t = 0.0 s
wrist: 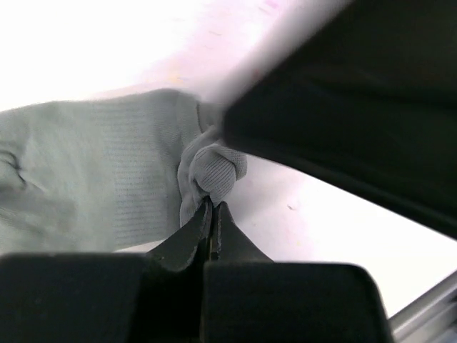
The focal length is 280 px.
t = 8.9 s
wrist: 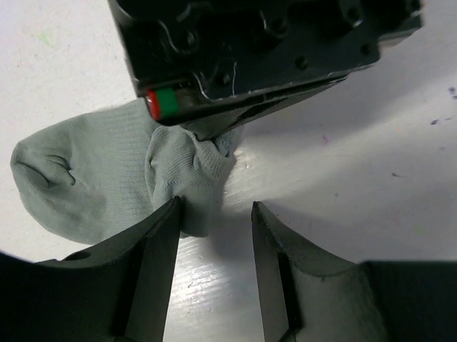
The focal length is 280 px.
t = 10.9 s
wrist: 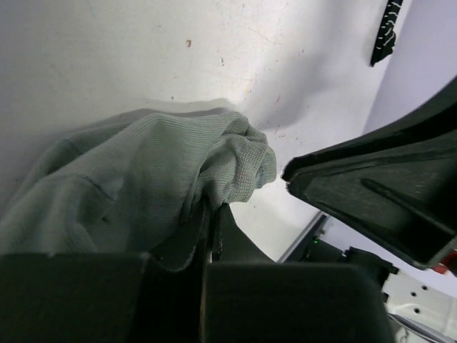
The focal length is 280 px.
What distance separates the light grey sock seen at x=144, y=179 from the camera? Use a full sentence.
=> The light grey sock seen at x=144, y=179 has a depth from the camera of 11.7 centimetres.
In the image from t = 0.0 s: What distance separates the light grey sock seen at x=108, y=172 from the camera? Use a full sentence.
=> The camera sees the light grey sock seen at x=108, y=172 at a depth of 15.0 centimetres.
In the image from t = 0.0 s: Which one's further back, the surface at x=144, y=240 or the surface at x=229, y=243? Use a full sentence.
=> Given the surface at x=144, y=240 and the surface at x=229, y=243, the farther one from the lens is the surface at x=144, y=240.
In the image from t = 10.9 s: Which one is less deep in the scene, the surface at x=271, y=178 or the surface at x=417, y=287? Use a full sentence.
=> Between the surface at x=271, y=178 and the surface at x=417, y=287, the one closer to the camera is the surface at x=271, y=178.
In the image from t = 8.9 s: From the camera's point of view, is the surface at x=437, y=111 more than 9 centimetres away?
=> Yes
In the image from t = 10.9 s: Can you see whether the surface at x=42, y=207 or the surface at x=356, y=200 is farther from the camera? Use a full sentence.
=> Between the surface at x=42, y=207 and the surface at x=356, y=200, the one lying at greater depth is the surface at x=356, y=200.
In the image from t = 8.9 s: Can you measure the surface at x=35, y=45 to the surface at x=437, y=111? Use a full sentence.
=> A straight line from the surface at x=35, y=45 to the surface at x=437, y=111 would be 24.7 centimetres long.
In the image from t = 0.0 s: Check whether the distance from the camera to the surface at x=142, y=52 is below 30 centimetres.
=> Yes
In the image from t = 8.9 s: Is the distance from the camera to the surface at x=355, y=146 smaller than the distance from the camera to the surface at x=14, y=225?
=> Yes
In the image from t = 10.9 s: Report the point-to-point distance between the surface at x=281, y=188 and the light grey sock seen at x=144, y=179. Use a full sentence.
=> distance from the surface at x=281, y=188 to the light grey sock seen at x=144, y=179 is roughly 19.5 centimetres
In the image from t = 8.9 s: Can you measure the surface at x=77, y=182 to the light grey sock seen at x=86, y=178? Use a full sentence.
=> The light grey sock seen at x=86, y=178 lies at a distance from the surface at x=77, y=182 of about 0.6 centimetres.
